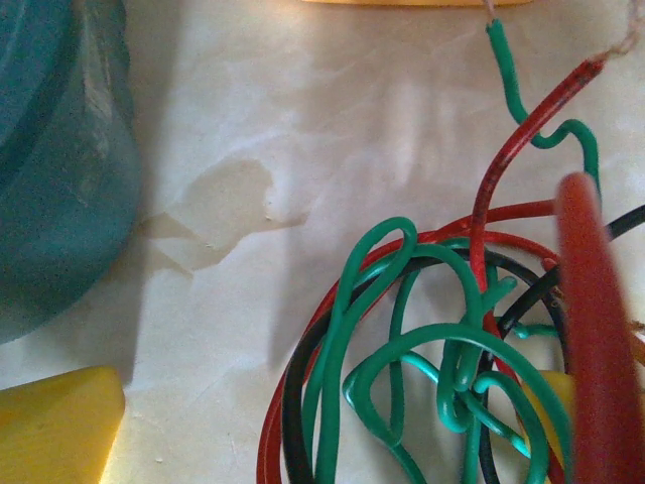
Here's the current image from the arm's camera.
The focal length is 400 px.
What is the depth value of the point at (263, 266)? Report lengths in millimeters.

110 mm

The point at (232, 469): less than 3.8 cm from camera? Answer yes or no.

no

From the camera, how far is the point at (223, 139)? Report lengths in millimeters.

120 mm

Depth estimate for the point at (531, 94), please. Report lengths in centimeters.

13.4 cm

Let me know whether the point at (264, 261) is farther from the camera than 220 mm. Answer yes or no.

no

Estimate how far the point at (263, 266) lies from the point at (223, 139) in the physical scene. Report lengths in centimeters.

4.1 cm

